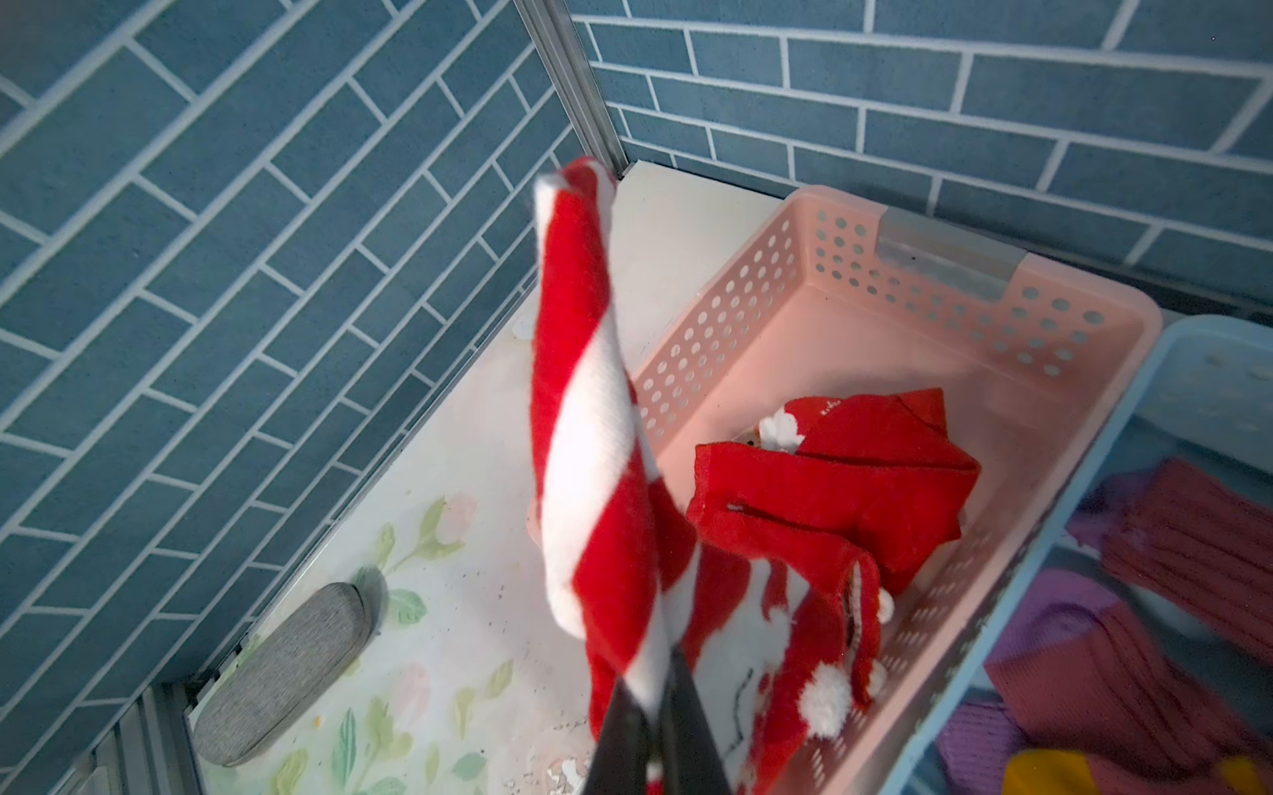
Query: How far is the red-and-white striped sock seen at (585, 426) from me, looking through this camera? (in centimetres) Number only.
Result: 7.1
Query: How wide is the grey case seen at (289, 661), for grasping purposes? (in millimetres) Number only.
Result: 62
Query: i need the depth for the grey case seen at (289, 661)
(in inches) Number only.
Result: 14.3
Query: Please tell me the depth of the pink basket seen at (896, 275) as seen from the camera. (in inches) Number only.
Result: 12.1
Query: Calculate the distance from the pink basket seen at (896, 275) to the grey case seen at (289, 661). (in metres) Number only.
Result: 0.541
